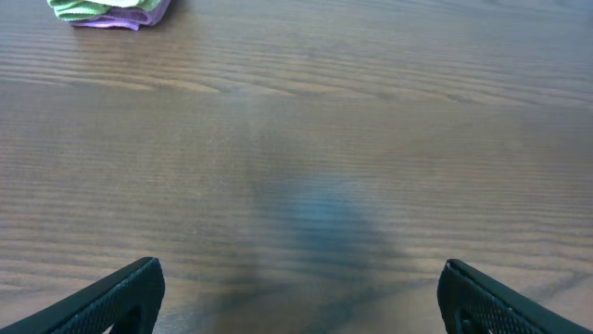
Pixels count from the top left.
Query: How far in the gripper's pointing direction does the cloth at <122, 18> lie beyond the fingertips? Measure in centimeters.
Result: 28.9 centimeters
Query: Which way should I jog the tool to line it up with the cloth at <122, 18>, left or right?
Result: left
